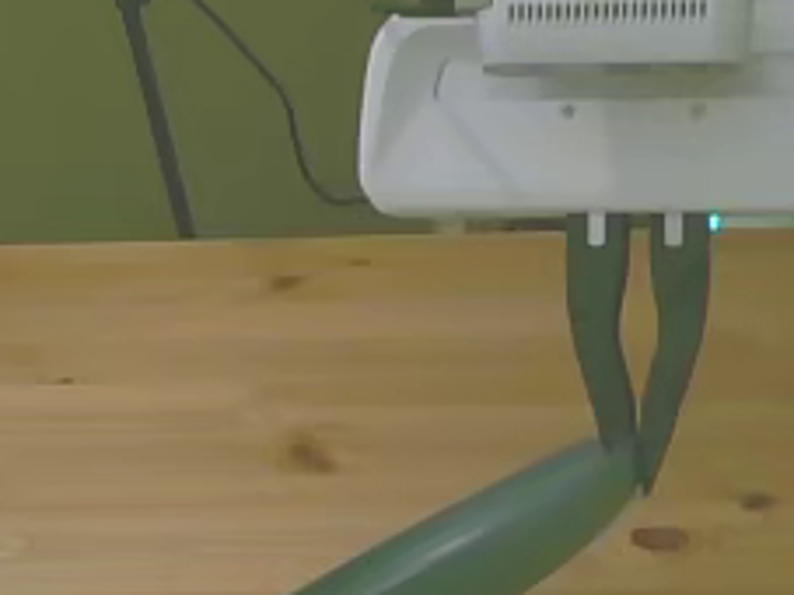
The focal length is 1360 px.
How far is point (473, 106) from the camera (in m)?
0.480
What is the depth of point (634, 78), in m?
0.470
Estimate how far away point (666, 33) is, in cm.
47.0
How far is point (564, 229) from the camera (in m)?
0.481
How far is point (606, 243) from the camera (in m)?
0.479
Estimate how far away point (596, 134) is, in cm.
47.2
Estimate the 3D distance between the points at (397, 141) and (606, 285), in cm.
9.1
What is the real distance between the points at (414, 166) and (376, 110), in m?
0.024
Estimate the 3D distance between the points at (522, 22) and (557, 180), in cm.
5.6
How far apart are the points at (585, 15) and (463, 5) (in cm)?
4.4
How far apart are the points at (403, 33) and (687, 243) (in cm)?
12.4
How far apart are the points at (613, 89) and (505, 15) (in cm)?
4.6
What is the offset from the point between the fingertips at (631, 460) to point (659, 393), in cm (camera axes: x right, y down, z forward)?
0.9, -2.4, -1.3
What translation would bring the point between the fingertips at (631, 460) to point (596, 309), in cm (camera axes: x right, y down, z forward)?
-1.3, -5.4, -0.9
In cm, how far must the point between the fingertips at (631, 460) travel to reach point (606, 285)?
6.4
